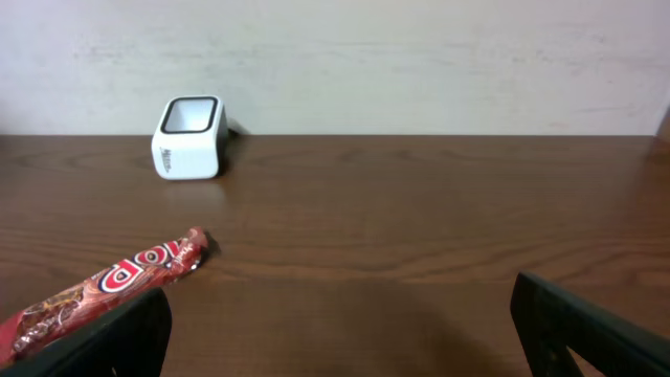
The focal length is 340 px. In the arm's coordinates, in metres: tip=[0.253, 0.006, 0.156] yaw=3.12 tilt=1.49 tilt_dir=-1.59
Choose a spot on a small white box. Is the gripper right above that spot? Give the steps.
Small white box: at (192, 131)
Spot straight below the gripper: below the image
Offset right in the image ≈ -0.194 m
Offset up in the image ≈ 0.367 m
Image right, in the arm's axes = (cos(yaw), sin(yaw)) = (cos(3.12), sin(3.12)) = (-1.000, 0.022)
Image up, in the arm's axes = (-sin(yaw), cos(yaw)) = (-0.022, -1.000)
Move = offset right · image right + offset up · image up = -0.194 · (-1.000, 0.022) + 0.367 · (-0.022, -1.000) = (0.186, -0.371) m
Goal = tip + move = (0.253, 0.006) + (0.186, -0.371) = (0.439, -0.365) m
Length of the move = √(0.186² + (-0.371)²) = 0.415 m
Lined up (within 0.02 m)? 0.415 ≥ 0.02, so no
